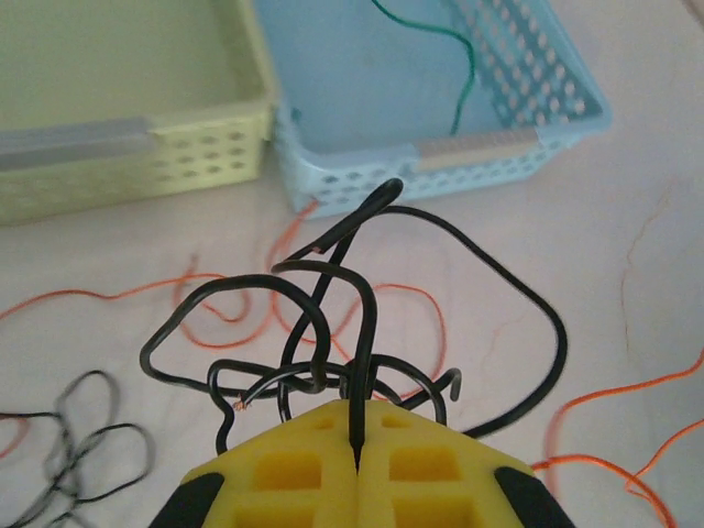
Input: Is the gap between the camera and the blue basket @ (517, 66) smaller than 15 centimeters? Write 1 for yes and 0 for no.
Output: 0
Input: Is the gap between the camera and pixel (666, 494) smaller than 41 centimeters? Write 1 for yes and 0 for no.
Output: 1
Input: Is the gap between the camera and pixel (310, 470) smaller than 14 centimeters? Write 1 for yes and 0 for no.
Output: 1
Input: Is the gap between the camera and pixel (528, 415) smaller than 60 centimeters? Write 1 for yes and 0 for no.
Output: 1
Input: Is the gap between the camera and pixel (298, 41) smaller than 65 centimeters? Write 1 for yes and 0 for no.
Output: 1
